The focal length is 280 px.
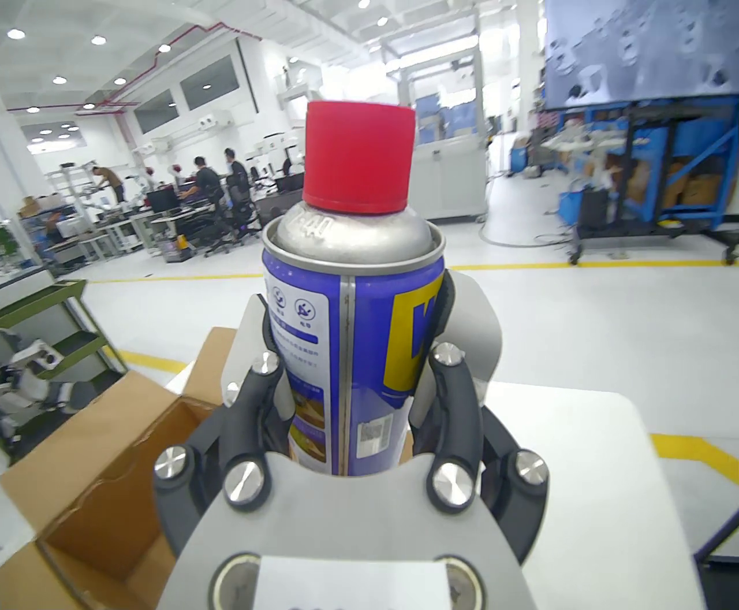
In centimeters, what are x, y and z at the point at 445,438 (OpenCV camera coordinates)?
(2.2, 3.8, 7.0)

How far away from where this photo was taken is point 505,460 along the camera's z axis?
72 mm

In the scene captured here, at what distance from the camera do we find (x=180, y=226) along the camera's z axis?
12.344 feet

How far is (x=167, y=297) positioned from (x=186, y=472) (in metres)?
3.37

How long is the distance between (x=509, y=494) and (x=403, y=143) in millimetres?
97

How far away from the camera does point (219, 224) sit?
3884 mm

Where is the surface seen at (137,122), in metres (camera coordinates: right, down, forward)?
(-4.861, -3.718, 5.724)

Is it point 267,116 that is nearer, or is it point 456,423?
point 456,423

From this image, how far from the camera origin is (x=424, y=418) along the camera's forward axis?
8.9cm

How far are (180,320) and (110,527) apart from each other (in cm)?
232.3

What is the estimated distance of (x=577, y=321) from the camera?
1474mm

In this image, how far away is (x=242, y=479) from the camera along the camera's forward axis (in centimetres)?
5.6

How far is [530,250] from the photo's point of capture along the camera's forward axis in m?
2.30

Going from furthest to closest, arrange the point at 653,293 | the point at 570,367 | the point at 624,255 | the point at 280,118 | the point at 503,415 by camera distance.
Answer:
1. the point at 280,118
2. the point at 624,255
3. the point at 653,293
4. the point at 570,367
5. the point at 503,415

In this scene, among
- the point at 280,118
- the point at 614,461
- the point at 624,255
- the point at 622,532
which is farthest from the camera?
the point at 280,118

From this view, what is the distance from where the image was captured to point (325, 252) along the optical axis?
78 millimetres

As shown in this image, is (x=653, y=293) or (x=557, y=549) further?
(x=653, y=293)

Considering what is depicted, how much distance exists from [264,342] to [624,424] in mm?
570

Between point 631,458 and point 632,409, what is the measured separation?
0.09m

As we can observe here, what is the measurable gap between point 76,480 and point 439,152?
338.8 cm

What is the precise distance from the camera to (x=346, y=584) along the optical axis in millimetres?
43

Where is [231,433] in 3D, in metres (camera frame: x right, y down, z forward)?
(-0.033, 0.036, 0.069)

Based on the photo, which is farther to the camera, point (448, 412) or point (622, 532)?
point (622, 532)
